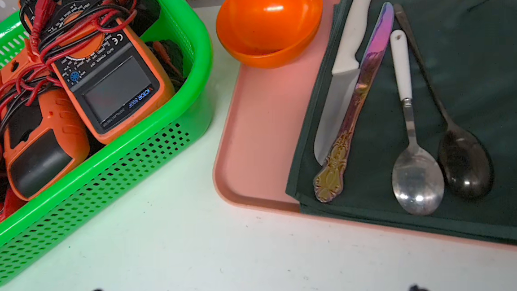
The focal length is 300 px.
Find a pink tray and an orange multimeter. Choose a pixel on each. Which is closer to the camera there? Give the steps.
Pink tray: at (271, 92), depth ≈ 33.4 cm
Orange multimeter: at (112, 75), depth ≈ 27.3 cm
Compare the depths: 27.3 < 33.4
Closer to the camera: orange multimeter
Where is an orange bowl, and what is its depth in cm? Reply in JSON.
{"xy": [268, 21], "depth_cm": 34.8}
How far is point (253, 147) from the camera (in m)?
0.31
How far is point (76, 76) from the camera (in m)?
0.27
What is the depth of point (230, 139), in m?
0.32
